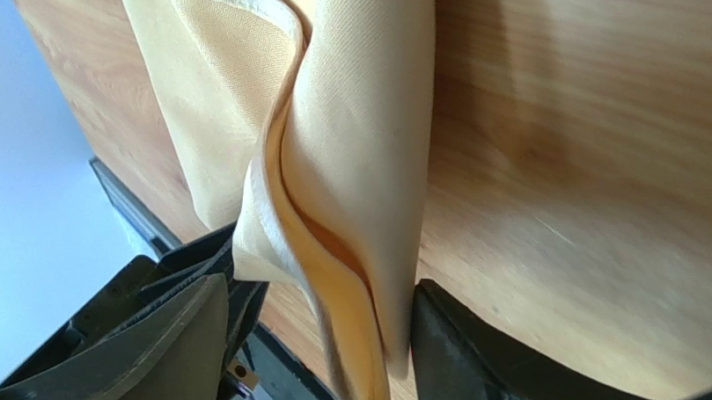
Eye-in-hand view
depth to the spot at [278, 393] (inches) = 20.4
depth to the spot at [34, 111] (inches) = 26.5
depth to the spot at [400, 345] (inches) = 5.8
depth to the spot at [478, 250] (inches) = 6.5
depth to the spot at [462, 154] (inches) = 5.9
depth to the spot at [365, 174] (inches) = 5.3
